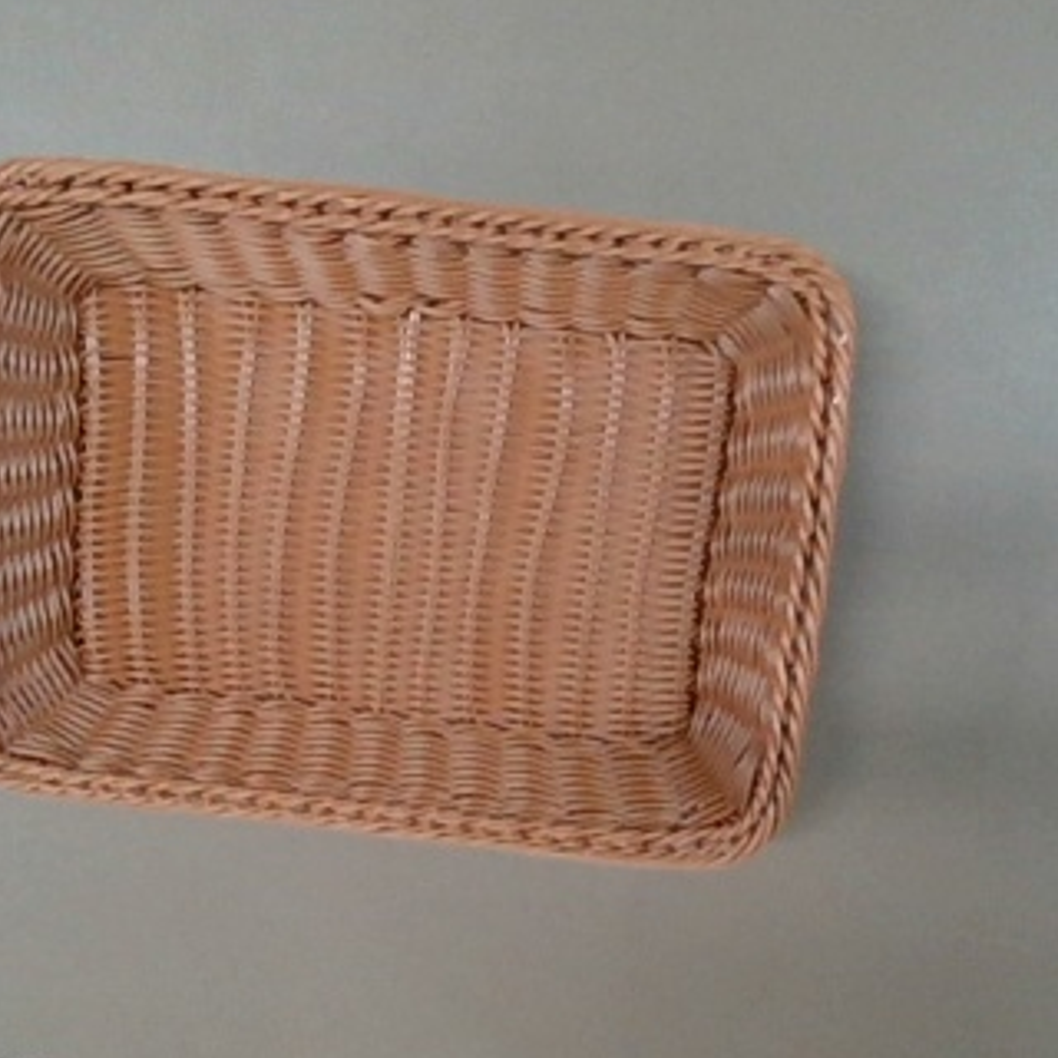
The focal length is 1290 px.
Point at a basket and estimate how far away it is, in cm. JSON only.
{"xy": [365, 507], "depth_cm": 54.8}
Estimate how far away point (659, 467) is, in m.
0.541
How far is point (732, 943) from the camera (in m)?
0.587
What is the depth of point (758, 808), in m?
0.509
